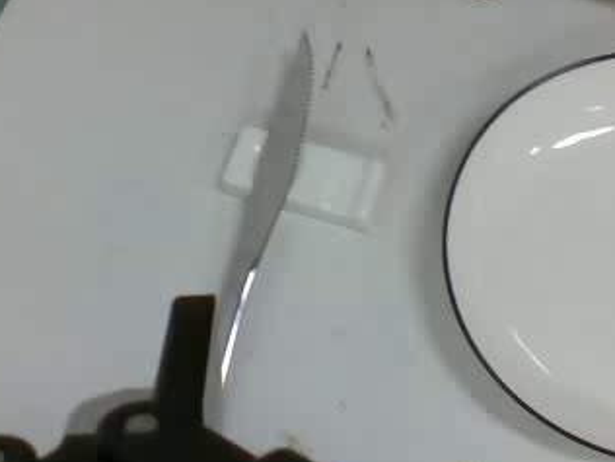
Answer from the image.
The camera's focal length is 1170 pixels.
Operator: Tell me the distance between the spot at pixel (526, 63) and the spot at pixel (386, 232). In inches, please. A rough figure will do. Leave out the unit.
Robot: 4
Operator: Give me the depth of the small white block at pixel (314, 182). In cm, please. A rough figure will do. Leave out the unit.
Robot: 54
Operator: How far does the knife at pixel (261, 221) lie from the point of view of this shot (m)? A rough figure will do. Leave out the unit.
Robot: 0.55
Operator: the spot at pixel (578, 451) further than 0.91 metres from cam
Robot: No.
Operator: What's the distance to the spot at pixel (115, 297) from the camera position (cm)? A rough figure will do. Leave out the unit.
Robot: 55
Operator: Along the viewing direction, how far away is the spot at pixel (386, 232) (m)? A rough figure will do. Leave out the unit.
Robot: 0.54
